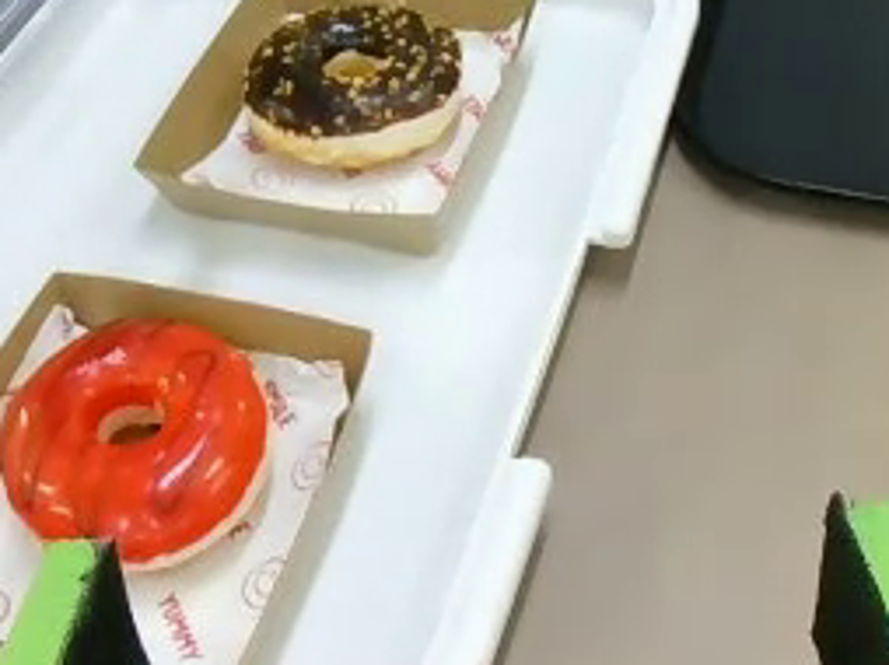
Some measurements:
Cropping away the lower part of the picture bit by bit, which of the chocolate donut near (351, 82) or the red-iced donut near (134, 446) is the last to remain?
The chocolate donut.
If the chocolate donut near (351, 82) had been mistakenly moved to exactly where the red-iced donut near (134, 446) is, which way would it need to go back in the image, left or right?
Right.
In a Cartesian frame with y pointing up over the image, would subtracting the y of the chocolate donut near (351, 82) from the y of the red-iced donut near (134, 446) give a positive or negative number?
Negative.
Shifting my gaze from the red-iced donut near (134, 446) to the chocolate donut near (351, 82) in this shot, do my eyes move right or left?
Right.
